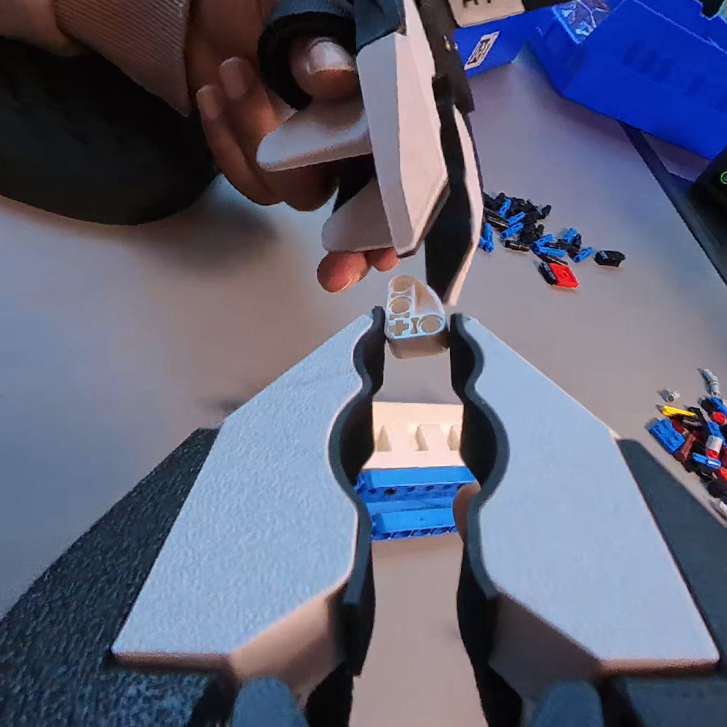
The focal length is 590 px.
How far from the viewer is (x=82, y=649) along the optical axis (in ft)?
0.219

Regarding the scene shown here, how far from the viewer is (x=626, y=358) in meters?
0.336

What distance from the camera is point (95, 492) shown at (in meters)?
0.183

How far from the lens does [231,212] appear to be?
286 mm

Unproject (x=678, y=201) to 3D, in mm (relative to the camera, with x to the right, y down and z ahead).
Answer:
(302, -155, 536)

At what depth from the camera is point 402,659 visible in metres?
0.182

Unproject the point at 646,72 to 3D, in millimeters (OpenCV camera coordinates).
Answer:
(283, -289, 562)

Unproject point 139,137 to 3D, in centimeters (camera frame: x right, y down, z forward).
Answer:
(-9.3, -9.7, 26.5)

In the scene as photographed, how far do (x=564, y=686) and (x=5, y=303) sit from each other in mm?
215

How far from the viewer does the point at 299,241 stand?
0.950ft

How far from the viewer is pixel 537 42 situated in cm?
62.1

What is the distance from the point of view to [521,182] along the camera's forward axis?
1.410ft

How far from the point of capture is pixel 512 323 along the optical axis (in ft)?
1.029
